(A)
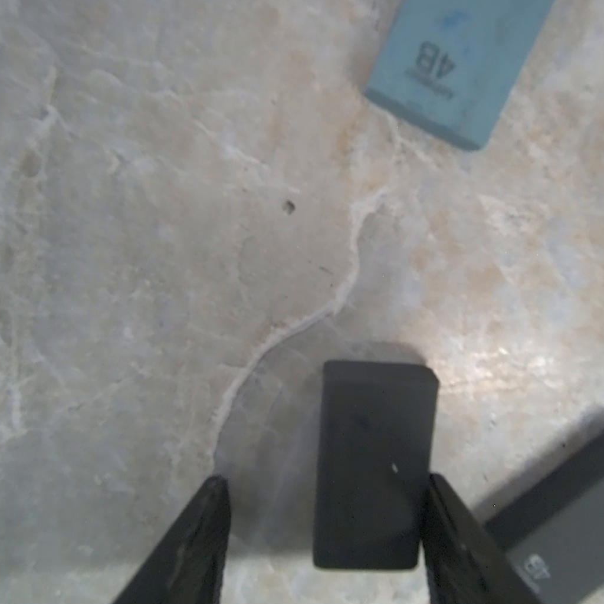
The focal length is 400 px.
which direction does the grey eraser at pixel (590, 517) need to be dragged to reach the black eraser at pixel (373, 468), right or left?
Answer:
left
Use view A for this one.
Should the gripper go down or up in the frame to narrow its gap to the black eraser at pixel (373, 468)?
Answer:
up
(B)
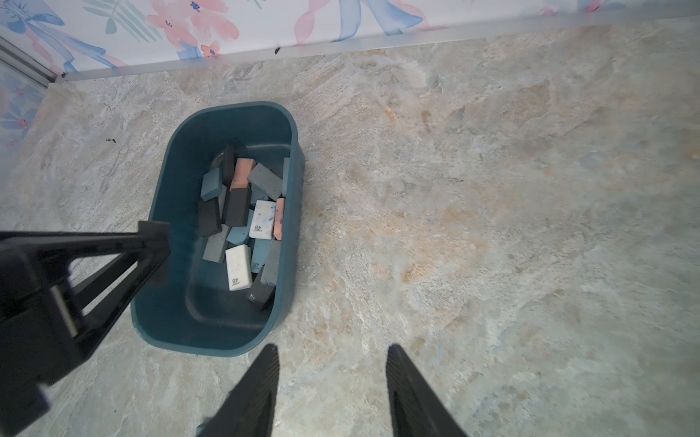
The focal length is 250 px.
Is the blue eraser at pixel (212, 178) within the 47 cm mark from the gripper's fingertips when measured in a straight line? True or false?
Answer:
true
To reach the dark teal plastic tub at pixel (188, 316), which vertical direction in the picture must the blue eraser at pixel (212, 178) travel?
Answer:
down
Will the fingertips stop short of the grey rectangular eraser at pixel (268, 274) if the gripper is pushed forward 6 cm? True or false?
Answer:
true
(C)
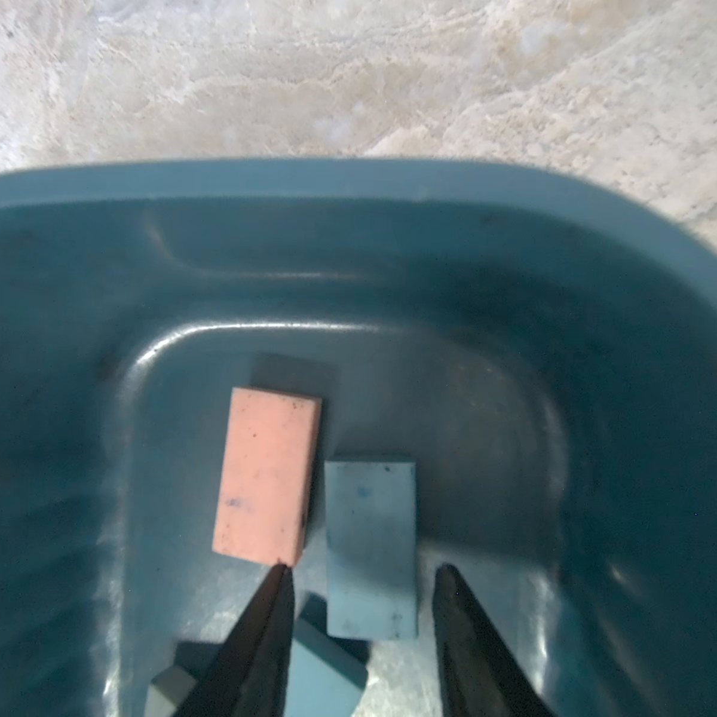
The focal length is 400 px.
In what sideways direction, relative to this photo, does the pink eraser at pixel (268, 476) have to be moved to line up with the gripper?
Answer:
right
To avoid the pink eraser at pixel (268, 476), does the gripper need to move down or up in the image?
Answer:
down
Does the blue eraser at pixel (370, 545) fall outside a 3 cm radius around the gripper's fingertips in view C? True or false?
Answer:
false
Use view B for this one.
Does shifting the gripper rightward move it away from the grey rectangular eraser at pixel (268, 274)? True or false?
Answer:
true
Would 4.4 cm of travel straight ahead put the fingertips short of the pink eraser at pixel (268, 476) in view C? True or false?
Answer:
false
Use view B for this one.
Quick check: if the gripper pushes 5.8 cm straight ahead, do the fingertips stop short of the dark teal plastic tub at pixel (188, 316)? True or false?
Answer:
true
